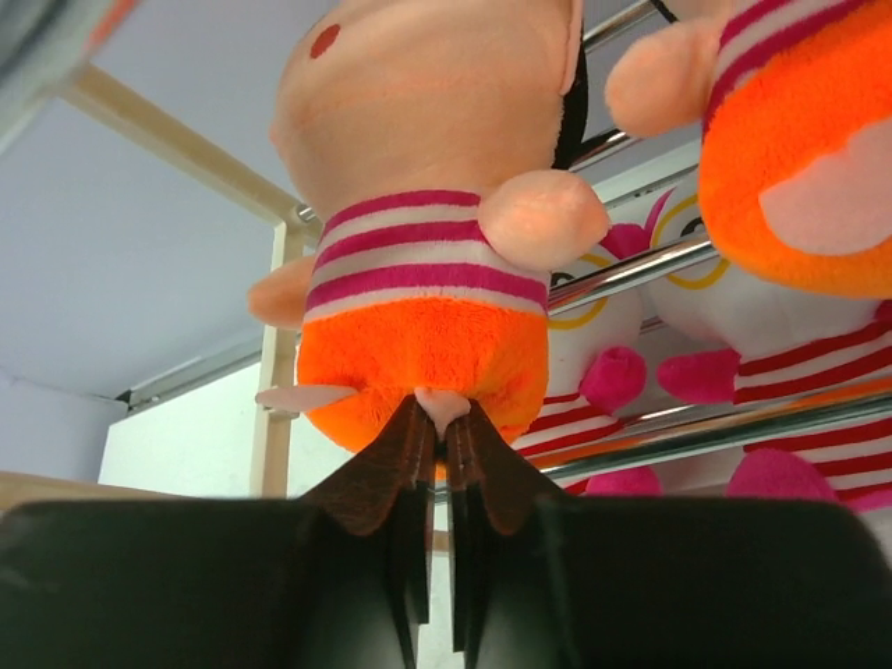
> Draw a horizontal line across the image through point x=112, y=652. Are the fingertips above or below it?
Above.
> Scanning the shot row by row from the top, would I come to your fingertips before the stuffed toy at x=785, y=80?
No.
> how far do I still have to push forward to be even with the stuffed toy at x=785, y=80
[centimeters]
About 2.0 centimeters.
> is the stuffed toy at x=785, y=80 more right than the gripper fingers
Yes.
